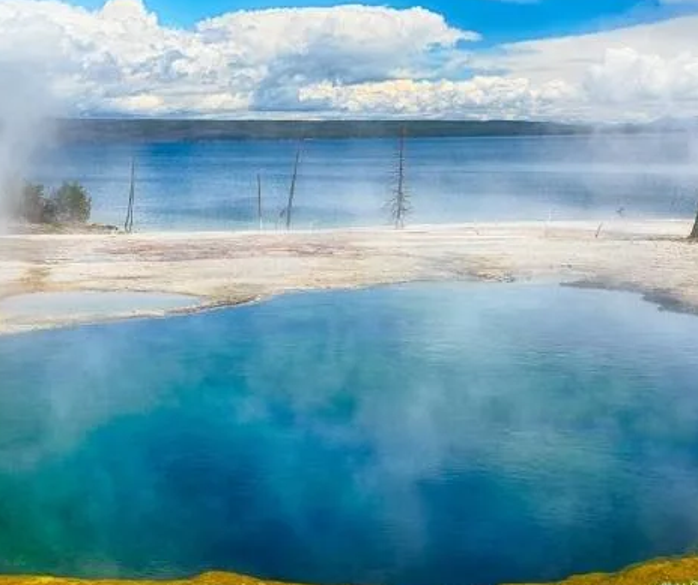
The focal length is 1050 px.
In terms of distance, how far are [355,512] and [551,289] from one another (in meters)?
21.2

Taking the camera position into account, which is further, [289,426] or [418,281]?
[418,281]

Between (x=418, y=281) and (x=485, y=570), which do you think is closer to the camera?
(x=485, y=570)

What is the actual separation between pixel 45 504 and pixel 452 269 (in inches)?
1017

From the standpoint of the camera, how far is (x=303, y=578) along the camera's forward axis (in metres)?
12.4

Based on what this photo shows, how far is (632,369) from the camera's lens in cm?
2344

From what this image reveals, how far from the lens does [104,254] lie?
42474 mm

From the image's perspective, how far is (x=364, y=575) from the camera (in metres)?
12.5

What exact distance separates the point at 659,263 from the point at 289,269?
13.3 metres

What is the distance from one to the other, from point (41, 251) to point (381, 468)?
100 feet

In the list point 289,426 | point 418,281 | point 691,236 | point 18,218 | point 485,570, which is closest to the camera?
point 485,570

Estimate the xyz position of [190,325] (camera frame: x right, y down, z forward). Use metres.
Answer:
(-4.25, 0.89, 27.85)

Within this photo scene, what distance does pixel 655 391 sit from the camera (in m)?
21.5

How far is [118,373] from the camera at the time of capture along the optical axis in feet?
73.5

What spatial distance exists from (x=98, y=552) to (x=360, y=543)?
11.0 ft

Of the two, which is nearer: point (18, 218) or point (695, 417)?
point (695, 417)

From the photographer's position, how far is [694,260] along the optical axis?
39.2 m

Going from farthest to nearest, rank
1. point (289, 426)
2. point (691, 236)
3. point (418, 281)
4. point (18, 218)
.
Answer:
1. point (18, 218)
2. point (691, 236)
3. point (418, 281)
4. point (289, 426)

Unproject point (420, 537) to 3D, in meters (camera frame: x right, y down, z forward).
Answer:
(0.92, 3.19, 13.69)

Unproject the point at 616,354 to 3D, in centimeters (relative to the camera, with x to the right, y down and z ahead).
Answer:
(613, 145, 2492)

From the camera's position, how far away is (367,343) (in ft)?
86.1

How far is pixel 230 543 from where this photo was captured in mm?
13478

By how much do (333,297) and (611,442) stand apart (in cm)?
1620
